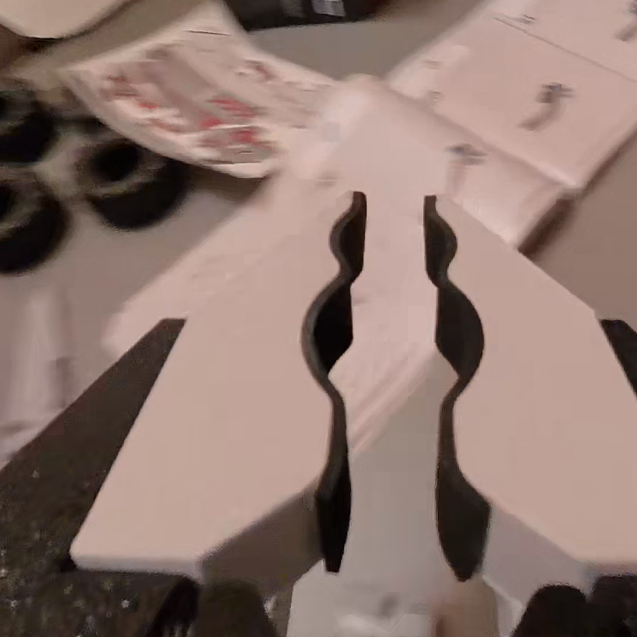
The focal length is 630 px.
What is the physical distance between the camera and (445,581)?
23.1 cm

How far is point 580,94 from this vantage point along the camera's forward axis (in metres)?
0.317

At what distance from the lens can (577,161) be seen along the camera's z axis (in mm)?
293

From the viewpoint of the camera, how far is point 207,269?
31.5 cm

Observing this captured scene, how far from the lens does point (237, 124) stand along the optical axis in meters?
0.341

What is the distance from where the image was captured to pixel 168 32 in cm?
36.7

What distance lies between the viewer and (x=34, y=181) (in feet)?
1.083

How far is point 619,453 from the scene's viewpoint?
0.239ft

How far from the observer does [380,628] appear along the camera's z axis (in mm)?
227
